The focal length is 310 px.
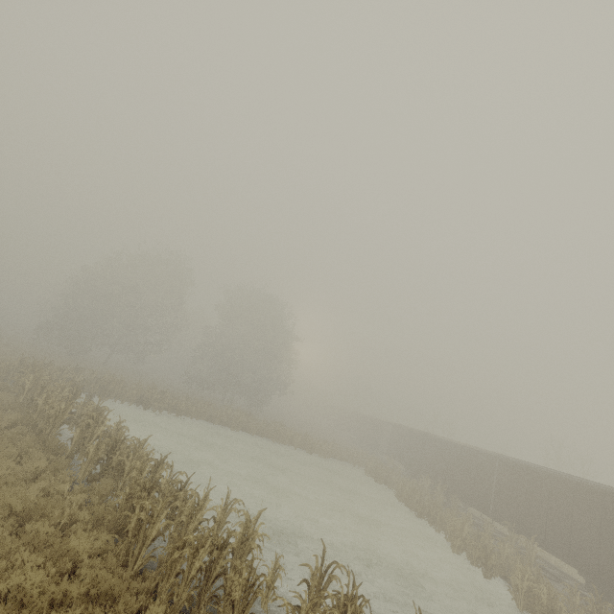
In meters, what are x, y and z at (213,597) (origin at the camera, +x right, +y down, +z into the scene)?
(-2.03, 6.30, 6.67)

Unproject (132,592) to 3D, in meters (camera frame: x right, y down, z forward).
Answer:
(-3.61, 5.91, 6.36)

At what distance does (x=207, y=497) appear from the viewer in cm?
881

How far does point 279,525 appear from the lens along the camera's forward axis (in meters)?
13.1

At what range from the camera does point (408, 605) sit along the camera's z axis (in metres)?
10.3

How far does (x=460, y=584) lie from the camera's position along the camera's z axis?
13.4 meters

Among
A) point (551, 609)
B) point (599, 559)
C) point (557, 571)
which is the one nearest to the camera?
point (551, 609)

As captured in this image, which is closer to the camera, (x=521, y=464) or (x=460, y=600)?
(x=460, y=600)

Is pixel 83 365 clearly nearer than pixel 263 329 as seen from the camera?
Yes

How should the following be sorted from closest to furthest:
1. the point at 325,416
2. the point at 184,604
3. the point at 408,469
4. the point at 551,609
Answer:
1. the point at 184,604
2. the point at 551,609
3. the point at 408,469
4. the point at 325,416

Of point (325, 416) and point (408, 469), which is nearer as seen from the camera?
point (408, 469)

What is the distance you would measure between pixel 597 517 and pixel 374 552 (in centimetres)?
1000

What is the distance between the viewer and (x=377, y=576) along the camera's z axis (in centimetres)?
1162

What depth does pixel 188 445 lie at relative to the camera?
822 inches

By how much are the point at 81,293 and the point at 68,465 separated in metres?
33.8

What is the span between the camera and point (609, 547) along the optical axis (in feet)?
42.2

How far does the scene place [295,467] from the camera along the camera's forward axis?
25375 mm

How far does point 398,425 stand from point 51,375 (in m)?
33.1

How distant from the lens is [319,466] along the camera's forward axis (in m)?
28.4

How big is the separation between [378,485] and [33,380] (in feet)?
88.1

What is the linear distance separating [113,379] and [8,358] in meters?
8.52
